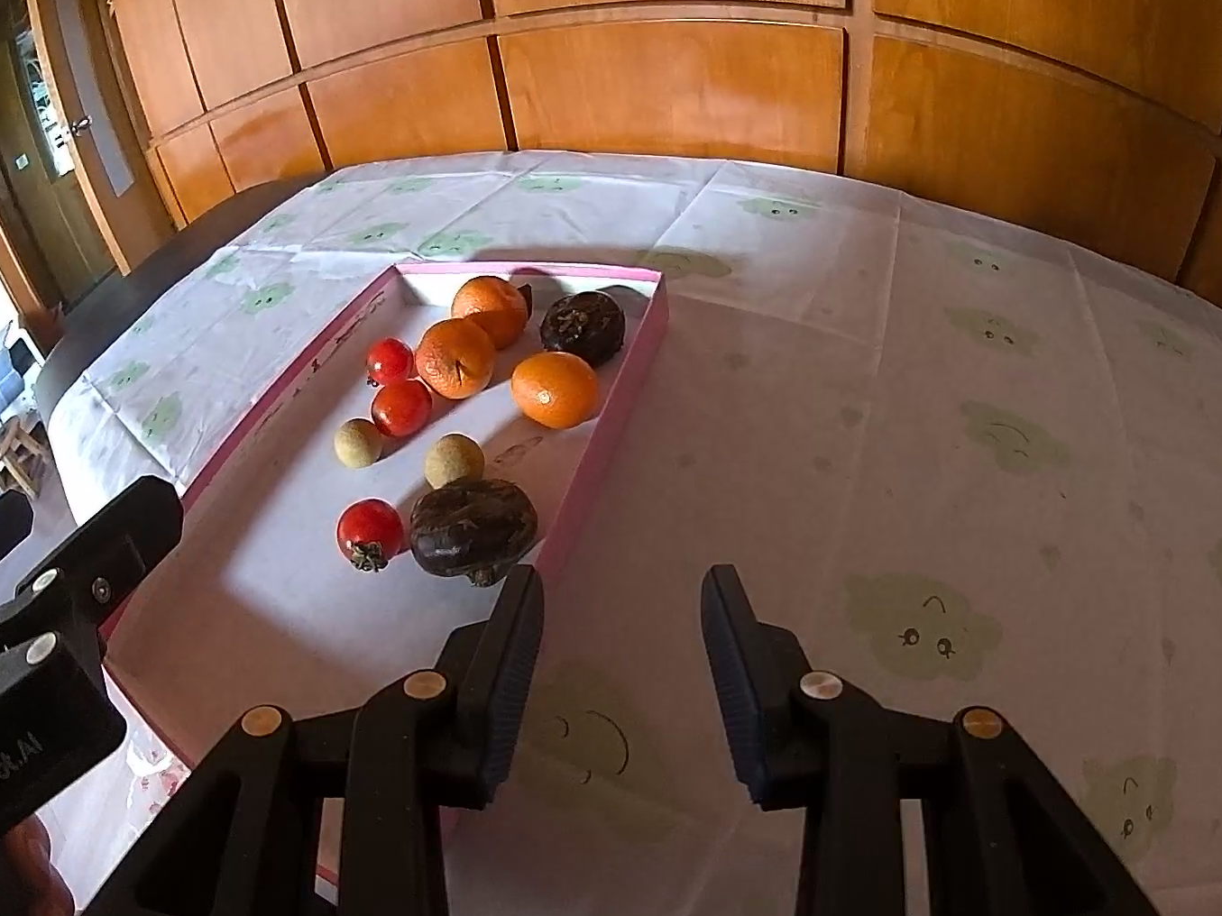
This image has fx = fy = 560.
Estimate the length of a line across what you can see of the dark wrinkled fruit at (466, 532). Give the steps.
Physical size ≈ 4.5 cm
Opposite edges: (408, 532), (536, 532)
Size in the image = 536 - 408 = 128 px
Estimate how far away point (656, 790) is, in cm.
14.6
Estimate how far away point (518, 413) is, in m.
0.26
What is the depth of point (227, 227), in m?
0.60
